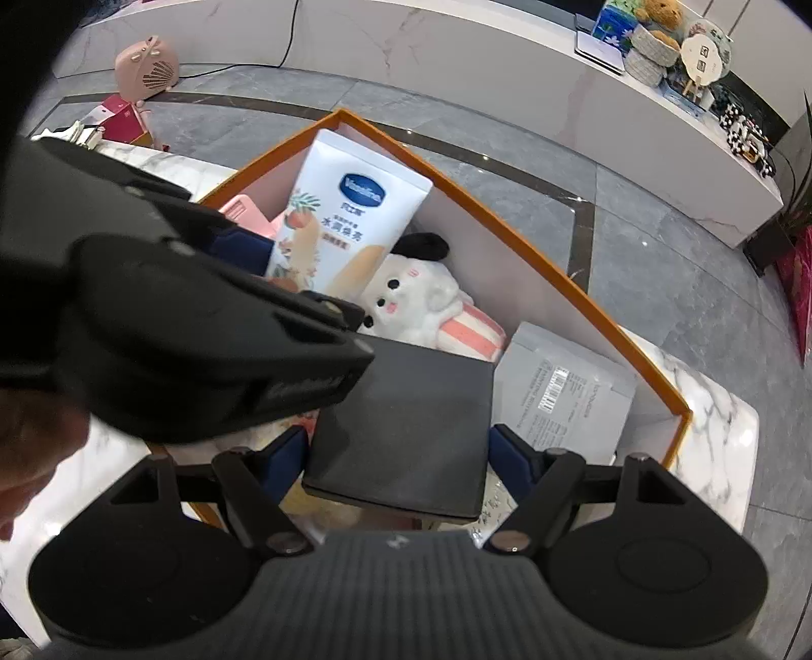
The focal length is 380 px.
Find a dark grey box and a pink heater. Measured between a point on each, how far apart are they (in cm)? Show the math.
Dark grey box: at (406, 429), depth ≈ 12.6 cm
Pink heater: at (147, 64), depth ≈ 80.0 cm
Difference in the image plane ≈ 129.2 cm
Depth difference = 80.0 - 12.6 = 67.4 cm
Straight-line distance = √(difference in the image plane² + depth difference²) = √(129.2² + 67.4²) = 145.7 cm
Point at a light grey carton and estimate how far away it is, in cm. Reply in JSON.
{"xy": [564, 391], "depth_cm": 19.3}
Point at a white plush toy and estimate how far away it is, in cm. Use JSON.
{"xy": [411, 300], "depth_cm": 22.2}
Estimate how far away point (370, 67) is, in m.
0.93
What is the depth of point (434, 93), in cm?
95.8
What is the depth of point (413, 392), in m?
0.13
